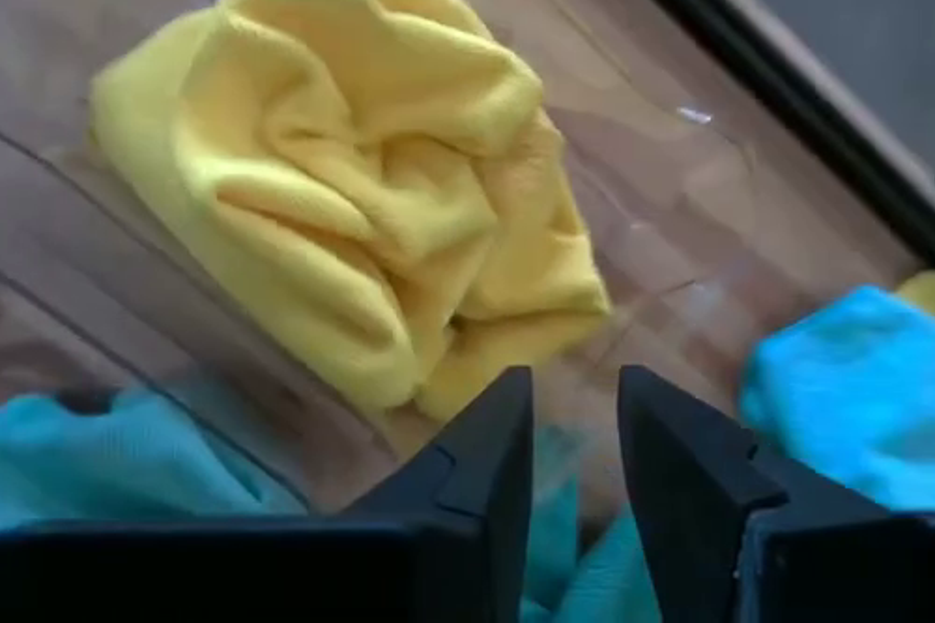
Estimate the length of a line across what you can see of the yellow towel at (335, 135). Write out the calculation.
Physical size ≈ 19.5 cm
Edge pixels: (214, 5), (547, 360)
Size in pixels = sqrt((547 - 214)^2 + (360 - 5)^2) = 487 px
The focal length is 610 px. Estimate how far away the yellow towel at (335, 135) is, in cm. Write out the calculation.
Depth = focal length * physical size / size in pixels = 610 * 19.5 / 487 = 24.4 cm
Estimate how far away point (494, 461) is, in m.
0.07
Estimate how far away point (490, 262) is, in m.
0.25
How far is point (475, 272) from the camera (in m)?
0.25
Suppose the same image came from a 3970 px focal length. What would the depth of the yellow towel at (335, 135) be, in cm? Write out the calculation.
Depth = focal length * physical size / size in pixels = 3970 * 19.5 / 487 = 159.0 cm
